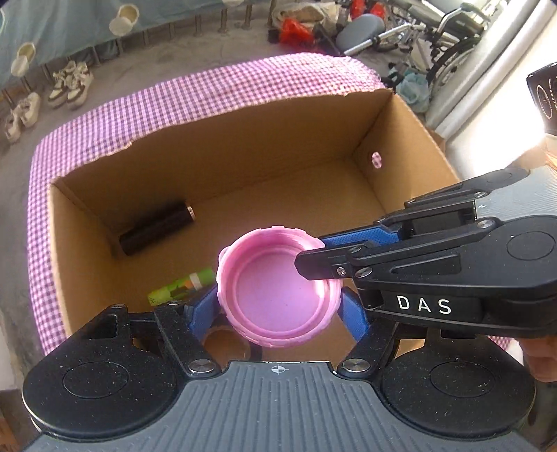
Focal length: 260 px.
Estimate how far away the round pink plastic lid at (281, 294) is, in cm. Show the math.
Real size ≈ 6.9 cm
Opposite edges: (251, 230), (304, 343)
Size in the image = √((304 - 251)² + (343 - 230)²) = 125 px
Depth = focal length · real size / size in the image = 260 · 6.9 / 125 = 14.4 cm
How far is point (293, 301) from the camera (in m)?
0.15
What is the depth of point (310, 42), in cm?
71.8
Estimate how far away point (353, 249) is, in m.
0.11
